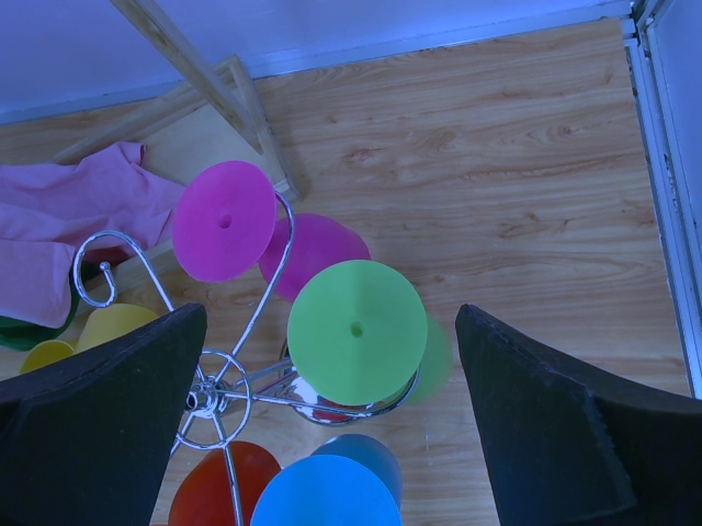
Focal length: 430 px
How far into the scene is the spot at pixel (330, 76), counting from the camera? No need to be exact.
~64 centimetres
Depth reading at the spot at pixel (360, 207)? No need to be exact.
~59 centimetres
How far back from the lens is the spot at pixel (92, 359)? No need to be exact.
~9 centimetres
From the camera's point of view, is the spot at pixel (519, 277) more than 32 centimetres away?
Yes
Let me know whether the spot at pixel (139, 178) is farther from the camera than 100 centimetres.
No
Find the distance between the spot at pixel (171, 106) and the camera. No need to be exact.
~65 centimetres
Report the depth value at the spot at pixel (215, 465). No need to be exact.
~32 centimetres
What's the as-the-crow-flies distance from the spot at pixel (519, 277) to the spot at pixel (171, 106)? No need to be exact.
~56 centimetres
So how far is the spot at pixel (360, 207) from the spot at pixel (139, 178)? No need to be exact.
~34 centimetres
